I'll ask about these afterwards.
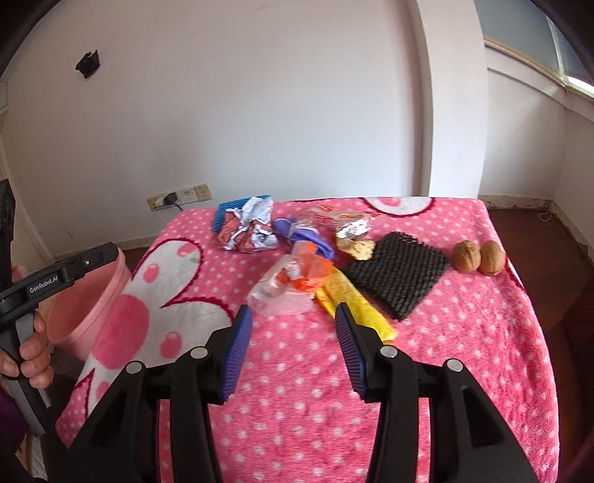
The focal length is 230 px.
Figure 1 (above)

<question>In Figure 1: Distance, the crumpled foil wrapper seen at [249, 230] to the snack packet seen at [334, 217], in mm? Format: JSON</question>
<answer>{"answer_mm": 101}</answer>
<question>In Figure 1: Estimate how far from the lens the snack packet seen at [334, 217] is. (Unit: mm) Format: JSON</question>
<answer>{"answer_mm": 237}</answer>
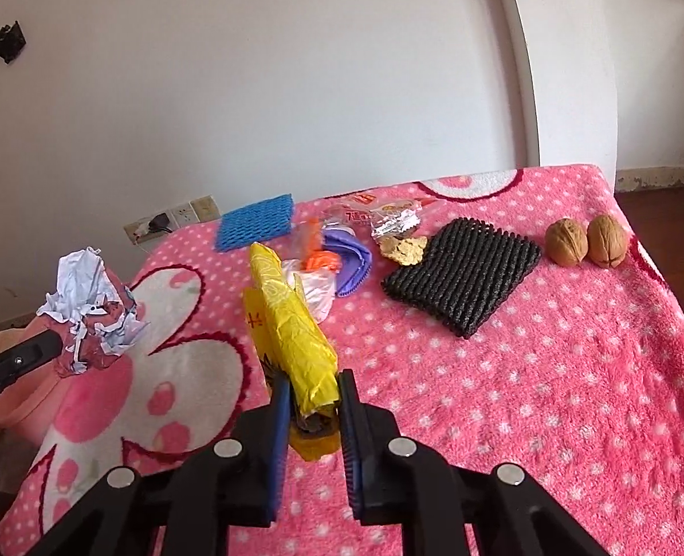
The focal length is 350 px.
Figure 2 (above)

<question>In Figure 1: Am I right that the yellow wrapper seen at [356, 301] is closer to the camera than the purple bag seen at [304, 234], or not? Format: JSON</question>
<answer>{"answer": true}</answer>
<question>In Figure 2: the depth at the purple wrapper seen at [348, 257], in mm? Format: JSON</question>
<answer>{"answer_mm": 266}</answer>
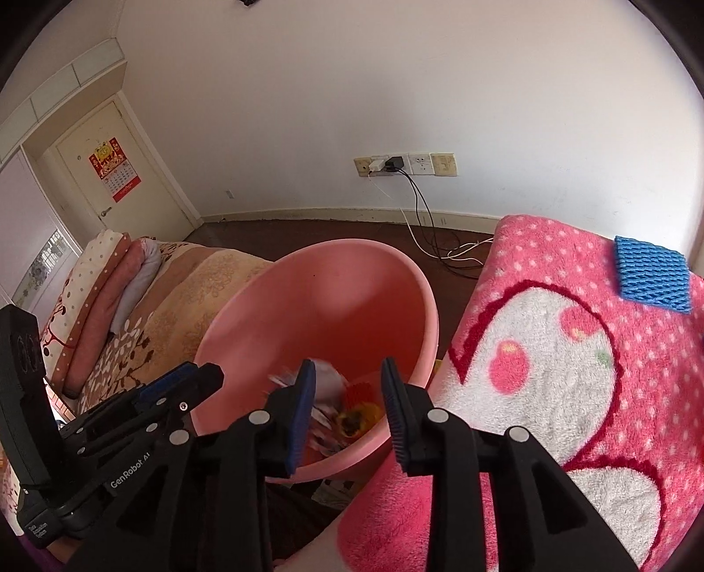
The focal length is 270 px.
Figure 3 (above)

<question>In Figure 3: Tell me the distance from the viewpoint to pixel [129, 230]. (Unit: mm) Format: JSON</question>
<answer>{"answer_mm": 2037}</answer>
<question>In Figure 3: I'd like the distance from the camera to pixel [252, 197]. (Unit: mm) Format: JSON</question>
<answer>{"answer_mm": 1719}</answer>
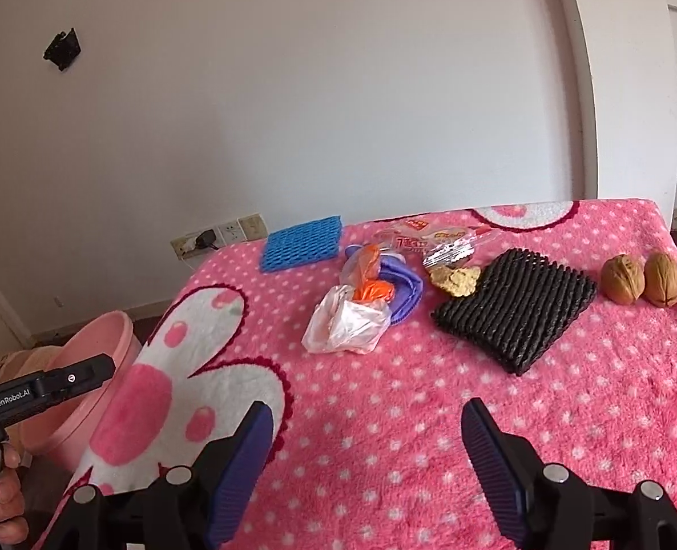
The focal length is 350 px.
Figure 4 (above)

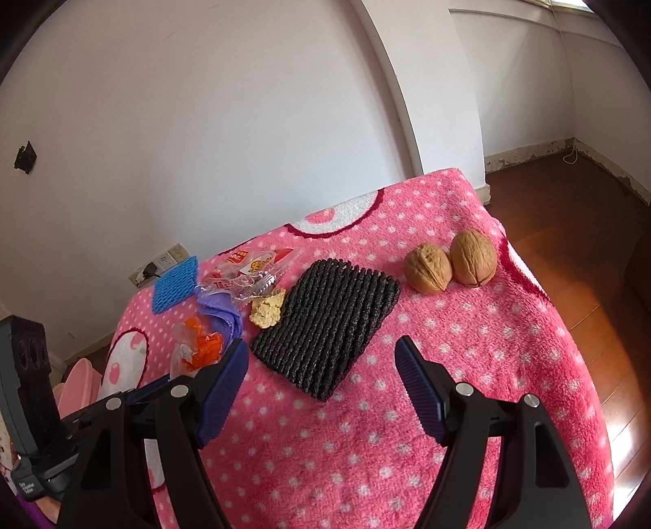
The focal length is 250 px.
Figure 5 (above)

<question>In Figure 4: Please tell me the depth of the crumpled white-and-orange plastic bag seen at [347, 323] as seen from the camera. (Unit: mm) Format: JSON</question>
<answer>{"answer_mm": 207}</answer>
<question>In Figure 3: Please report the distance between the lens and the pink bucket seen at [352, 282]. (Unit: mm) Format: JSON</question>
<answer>{"answer_mm": 266}</answer>
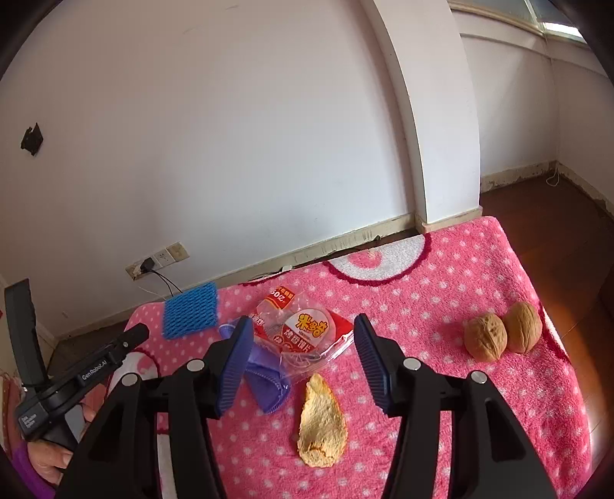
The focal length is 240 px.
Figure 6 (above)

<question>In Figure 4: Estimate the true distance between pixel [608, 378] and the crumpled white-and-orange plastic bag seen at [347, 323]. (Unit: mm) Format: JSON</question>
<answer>{"answer_mm": 160}</answer>
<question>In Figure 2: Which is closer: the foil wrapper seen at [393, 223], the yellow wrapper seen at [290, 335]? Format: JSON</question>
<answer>{"answer": "yellow wrapper"}</answer>
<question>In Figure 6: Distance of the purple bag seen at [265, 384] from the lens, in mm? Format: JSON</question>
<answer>{"answer_mm": 160}</answer>
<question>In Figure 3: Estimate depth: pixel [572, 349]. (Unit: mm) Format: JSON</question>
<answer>{"answer_mm": 131}</answer>
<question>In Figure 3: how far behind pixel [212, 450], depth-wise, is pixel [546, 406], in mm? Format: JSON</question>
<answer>{"answer_mm": 57}</answer>
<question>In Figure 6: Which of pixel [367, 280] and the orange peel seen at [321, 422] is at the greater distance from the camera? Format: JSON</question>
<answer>{"answer": "pixel [367, 280]"}</answer>
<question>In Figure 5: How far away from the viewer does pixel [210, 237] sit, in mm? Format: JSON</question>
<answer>{"answer_mm": 950}</answer>
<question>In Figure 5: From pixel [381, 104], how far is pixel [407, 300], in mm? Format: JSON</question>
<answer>{"answer_mm": 792}</answer>
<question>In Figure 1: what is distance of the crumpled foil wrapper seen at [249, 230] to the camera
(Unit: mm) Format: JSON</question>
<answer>{"answer_mm": 266}</answer>
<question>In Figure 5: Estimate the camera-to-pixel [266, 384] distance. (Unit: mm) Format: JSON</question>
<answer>{"answer_mm": 166}</answer>
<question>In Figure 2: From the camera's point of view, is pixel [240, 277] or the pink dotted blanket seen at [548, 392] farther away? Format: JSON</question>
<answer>{"answer": "pixel [240, 277]"}</answer>
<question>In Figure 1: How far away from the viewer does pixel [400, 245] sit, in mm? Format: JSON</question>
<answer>{"answer_mm": 224}</answer>
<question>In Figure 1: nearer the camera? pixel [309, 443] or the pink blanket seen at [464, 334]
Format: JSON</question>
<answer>{"answer": "pixel [309, 443]"}</answer>
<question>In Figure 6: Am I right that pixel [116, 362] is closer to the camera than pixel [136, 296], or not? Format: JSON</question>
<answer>{"answer": true}</answer>
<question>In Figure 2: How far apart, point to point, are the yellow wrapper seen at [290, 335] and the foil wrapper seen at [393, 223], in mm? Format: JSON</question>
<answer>{"answer_mm": 155}</answer>
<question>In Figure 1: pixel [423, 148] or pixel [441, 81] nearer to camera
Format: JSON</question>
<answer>{"answer": "pixel [441, 81]"}</answer>
